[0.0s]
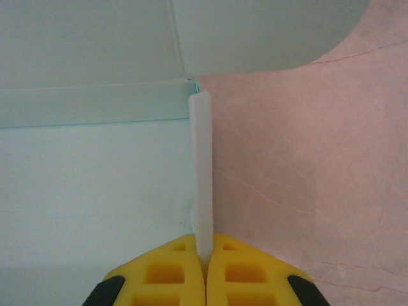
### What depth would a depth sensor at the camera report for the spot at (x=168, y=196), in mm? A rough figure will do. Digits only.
116

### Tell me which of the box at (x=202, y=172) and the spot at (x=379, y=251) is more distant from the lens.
spot at (x=379, y=251)

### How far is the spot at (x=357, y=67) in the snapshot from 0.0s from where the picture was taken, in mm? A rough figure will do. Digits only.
102

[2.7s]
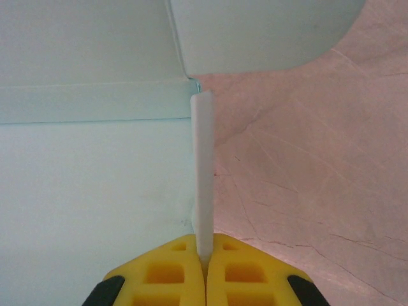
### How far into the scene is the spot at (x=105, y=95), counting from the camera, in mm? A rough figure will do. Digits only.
108

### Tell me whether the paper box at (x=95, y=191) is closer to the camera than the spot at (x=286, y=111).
yes

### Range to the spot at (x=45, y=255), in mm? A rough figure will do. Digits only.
122

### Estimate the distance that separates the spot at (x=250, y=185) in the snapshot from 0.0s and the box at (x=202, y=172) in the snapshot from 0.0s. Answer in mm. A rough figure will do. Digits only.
50

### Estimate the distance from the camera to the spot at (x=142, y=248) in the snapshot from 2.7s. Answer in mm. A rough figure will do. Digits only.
117

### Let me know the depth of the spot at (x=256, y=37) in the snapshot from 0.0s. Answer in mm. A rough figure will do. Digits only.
107

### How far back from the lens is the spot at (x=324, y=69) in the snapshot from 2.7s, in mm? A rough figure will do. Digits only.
149

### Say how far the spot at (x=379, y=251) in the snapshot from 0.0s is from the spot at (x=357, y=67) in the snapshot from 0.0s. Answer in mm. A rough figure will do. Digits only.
81

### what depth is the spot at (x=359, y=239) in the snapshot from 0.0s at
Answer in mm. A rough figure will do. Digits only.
111

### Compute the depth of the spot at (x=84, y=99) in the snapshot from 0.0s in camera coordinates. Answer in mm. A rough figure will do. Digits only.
111

